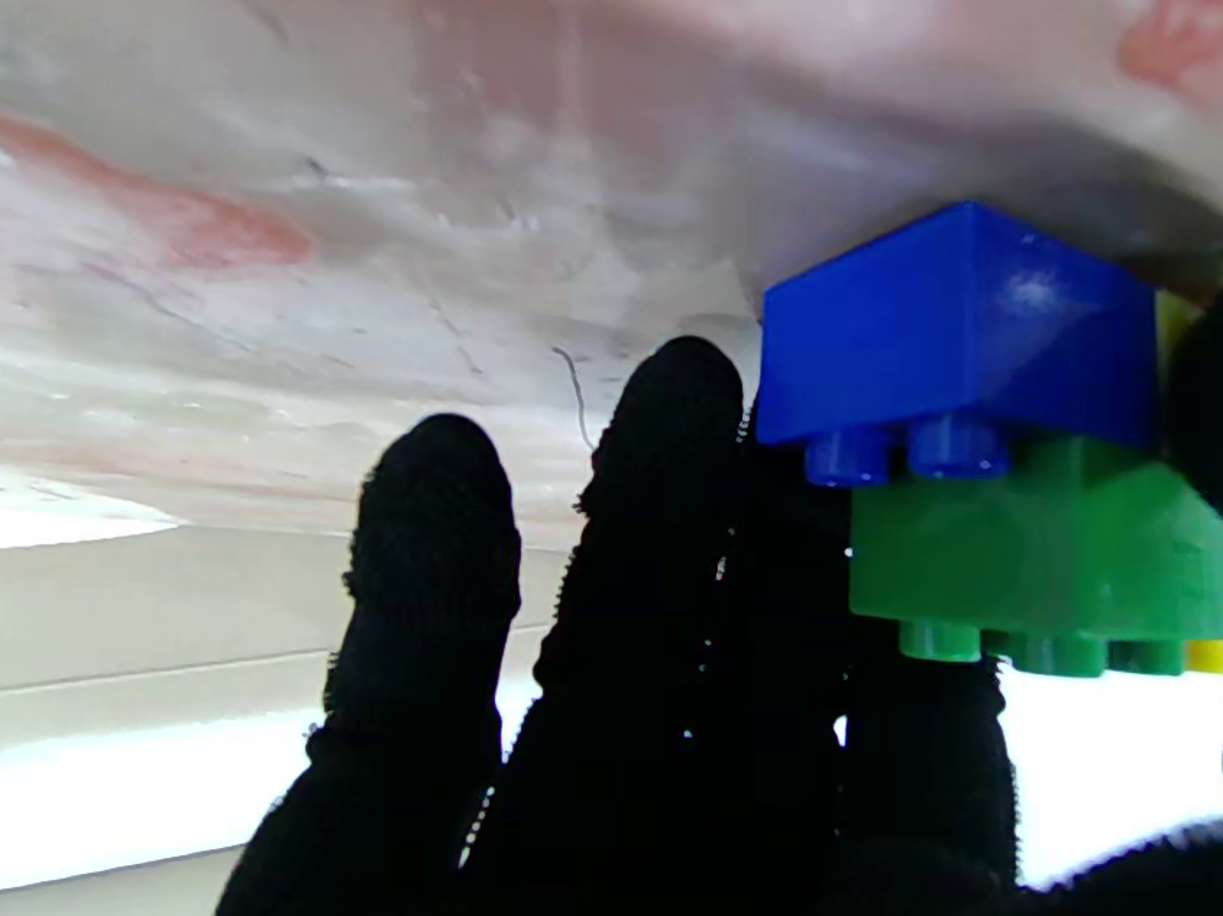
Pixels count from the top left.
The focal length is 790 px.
Let me know the length of the blue brick near <958, 339>. Tell me briefly.
Lengthwise, the blue brick near <958, 339> comes in at around 4.0 centimeters.

How wide must the gripper open to fit around the blue brick near <958, 339>? Tell me briefly.
A gripper closing on the blue brick near <958, 339> needs an opening of about 2.4 centimeters.

How far into the scene is the green brick near <1067, 556>, counting from the camera? Tell me briefly.
The distance between the lens and the green brick near <1067, 556> is 7.4 centimeters.

Where along the depth axis is the blue brick near <958, 339>, counting from the camera? Tell me briefly.
The distance between the lens and the blue brick near <958, 339> is 6.9 centimeters.

